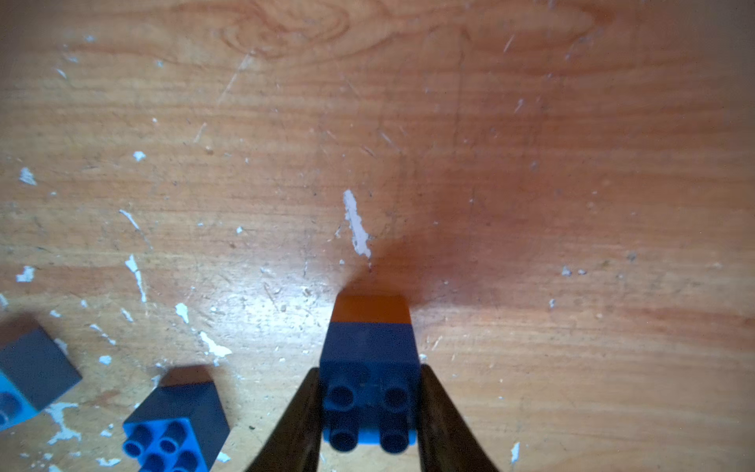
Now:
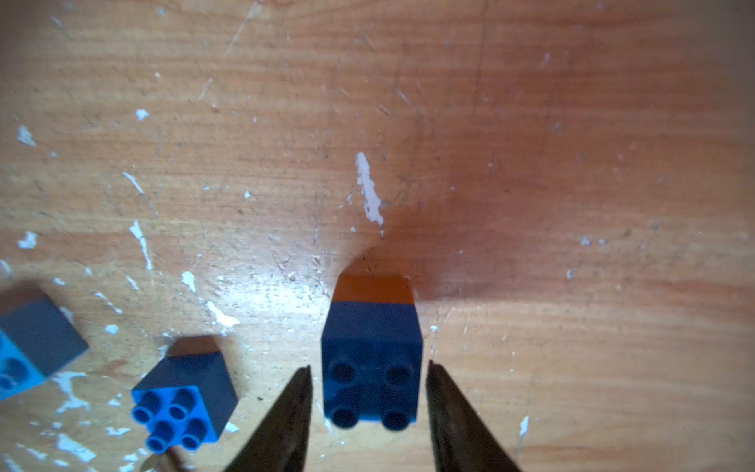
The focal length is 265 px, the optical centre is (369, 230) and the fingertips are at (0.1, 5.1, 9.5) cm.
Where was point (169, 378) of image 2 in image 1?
[161, 409]
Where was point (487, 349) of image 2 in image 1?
[475, 376]
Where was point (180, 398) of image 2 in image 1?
[171, 431]
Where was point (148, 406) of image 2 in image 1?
[139, 440]
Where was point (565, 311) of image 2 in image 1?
[549, 338]
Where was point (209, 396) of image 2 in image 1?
[201, 427]
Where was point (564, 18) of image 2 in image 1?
[534, 68]
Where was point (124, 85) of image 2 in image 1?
[123, 129]
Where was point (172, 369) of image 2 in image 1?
[164, 399]
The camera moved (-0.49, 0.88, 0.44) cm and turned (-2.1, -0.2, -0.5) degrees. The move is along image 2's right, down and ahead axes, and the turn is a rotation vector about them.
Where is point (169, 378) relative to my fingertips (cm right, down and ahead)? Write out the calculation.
Match in image 1: (161, 409)
Lens distortion: small, but non-square pixels can throw off triangulation
Depth ≈ 12.0 cm
Right of the camera ≈ -9.1 cm
Down from the camera ≈ 6.3 cm
Offset = (right, down, depth) − fingertips = (-9.1, 6.3, 12.0) − (0.1, 5.1, 9.5) = (-9.2, 1.2, 2.5) cm
Would the fingertips close on that exact spot? no
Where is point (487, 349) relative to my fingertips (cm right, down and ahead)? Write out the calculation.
Match in image 1: (475, 376)
Lens distortion: small, but non-square pixels can throw off triangulation
Depth ≈ 12.6 cm
Right of the camera ≈ 5.6 cm
Down from the camera ≈ 5.3 cm
Offset = (right, down, depth) − fingertips = (5.6, 5.3, 12.6) − (0.1, 5.1, 9.5) = (5.5, 0.2, 3.1) cm
Would the fingertips close on that exact spot? no
